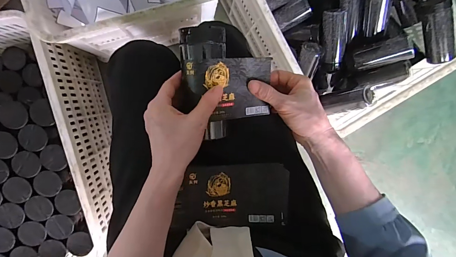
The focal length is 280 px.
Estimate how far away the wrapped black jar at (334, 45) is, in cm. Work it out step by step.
Edges: (333, 9), (333, 72)
True size ≈ 17.1 cm
Size in pixels = 72 - 9 = 63 px
Depth = focal length × true size / size in pixels = 280 × 17.1 / 63 = 76.0 cm
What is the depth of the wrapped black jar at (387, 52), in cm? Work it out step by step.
Edges: (353, 59), (412, 45)
True size ≈ 16.2 cm
Size in pixels = √((412 - 353)² + (59 - 45)²) = 61 px
Depth = focal length × true size / size in pixels = 280 × 16.2 / 61 = 74.4 cm
